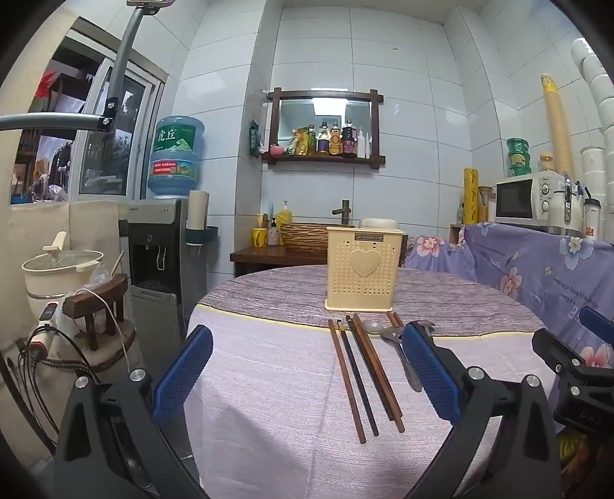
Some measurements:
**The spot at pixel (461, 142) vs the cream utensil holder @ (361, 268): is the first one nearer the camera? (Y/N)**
N

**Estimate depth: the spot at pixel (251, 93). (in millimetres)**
1072 mm

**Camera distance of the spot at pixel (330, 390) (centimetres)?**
21.6 cm

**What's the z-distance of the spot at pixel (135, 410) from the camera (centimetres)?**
4.3 cm

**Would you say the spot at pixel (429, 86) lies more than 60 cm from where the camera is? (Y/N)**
Y

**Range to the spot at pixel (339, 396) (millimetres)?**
207 mm

